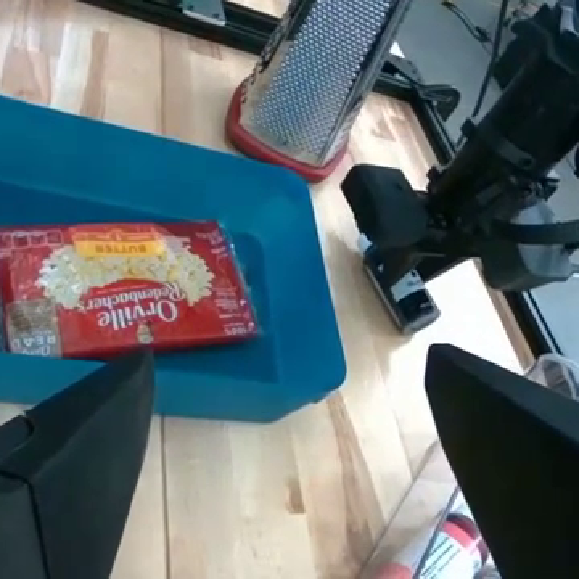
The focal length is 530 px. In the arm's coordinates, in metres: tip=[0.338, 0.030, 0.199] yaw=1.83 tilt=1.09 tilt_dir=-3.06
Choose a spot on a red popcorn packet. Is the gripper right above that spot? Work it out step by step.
Red popcorn packet: at (129, 290)
Going straight down, the gripper lands at: (140, 578)
Offset right in the image: about -0.034 m
Offset up in the image: about 0.161 m
Image right, in the arm's axes = (cos(yaw), sin(yaw)) = (cos(1.83), sin(1.83)) = (-0.256, 0.967)
Image up, in the arm's axes = (-sin(yaw), cos(yaw)) = (-0.967, -0.256)
Move = offset right * image right + offset up * image up = -0.034 * (-0.256, 0.967) + 0.161 * (-0.967, -0.256) = (-0.147, -0.074) m
Goal = tip + move = (0.338, 0.030) + (-0.147, -0.074) = (0.191, -0.044) m
Distance to move = sqrt((-0.147)^2 + (-0.074)^2) = 0.165 m
Lined up (within 0.02 m)? 0.165 >= 0.02, so no
